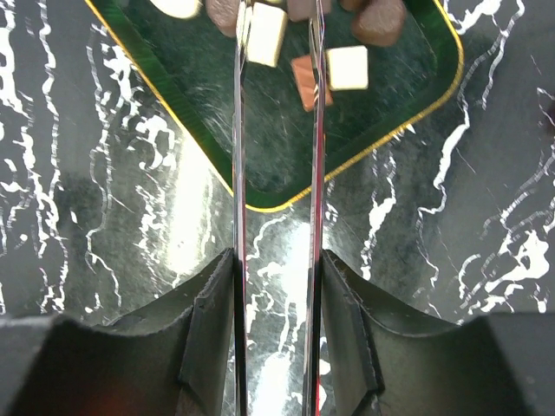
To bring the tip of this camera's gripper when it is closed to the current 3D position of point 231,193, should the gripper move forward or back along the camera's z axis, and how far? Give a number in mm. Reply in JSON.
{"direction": "forward", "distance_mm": 104}

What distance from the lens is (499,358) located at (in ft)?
0.11

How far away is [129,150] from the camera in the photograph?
279mm

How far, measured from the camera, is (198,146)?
0.817 ft

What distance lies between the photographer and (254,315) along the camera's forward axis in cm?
31.0

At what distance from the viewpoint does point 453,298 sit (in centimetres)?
28.3

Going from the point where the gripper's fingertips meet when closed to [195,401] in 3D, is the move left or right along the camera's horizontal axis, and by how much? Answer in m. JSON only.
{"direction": "left", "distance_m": 0.018}

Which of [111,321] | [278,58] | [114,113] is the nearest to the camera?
[278,58]

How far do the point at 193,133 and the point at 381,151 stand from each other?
141 millimetres

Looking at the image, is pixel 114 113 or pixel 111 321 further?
pixel 111 321

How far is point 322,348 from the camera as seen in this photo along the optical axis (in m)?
0.31

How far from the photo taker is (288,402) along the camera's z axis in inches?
13.13

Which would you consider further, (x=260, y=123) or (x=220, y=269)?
(x=260, y=123)

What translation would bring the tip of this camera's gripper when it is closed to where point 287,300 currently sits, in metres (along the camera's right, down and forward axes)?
(0.007, 0.059, 0.152)

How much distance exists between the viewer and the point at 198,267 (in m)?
0.30

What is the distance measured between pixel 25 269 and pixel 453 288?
39.3 cm

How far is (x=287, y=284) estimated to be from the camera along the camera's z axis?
0.973 feet

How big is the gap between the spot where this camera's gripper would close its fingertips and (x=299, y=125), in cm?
13.5

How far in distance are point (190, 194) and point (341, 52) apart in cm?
15.9

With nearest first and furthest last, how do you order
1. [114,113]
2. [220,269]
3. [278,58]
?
[220,269] → [278,58] → [114,113]

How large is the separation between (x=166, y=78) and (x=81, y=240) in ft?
0.55

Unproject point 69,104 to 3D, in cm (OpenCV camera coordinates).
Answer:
(-17.2, -8.7, 27.3)

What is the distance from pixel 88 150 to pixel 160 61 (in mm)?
99

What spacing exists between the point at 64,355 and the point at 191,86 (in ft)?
0.81

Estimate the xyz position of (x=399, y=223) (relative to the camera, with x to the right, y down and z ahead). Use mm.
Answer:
(94, 9, 270)

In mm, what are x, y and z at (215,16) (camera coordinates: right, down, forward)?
(-44, -130, 225)
